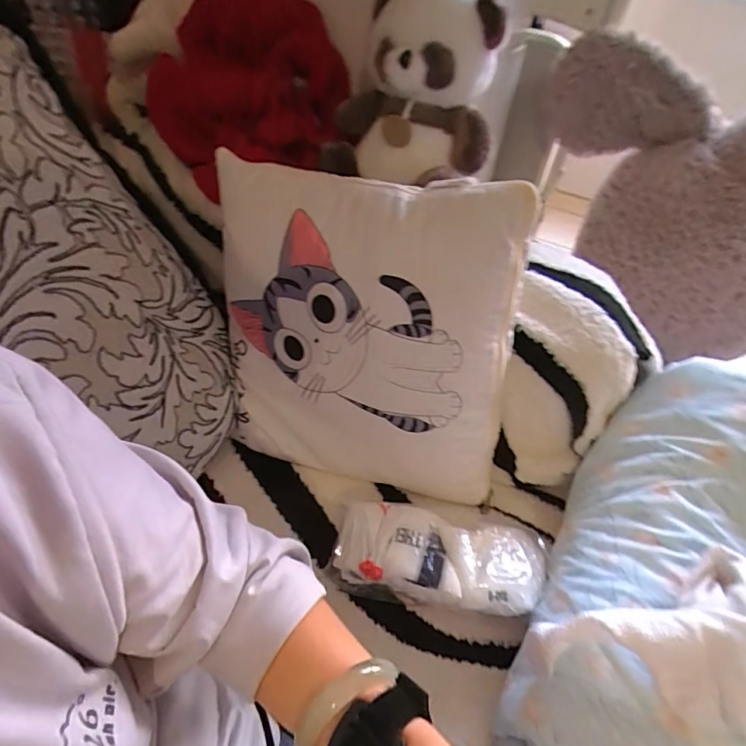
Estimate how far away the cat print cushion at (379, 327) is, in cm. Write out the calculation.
Opposite edges: (222, 148), (481, 502)
Actual size ≈ 48.3 cm
Apparent size = √((481 - 222)² + (502 - 148)²) = 439 px
Focal length ≈ 470 px
Distance from the camera = focal length × actual size / apparent size = 470 × 48.3 / 439 = 51.7 cm
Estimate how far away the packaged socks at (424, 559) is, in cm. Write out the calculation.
Opposite edges: (337, 538), (544, 581)
Actual size ≈ 21.5 cm
Apparent size = √((544 - 337)² + (581 - 538)²) = 211 px
Distance from the camera = focal length × actual size / apparent size = 470 × 21.5 / 211 = 47.9 cm
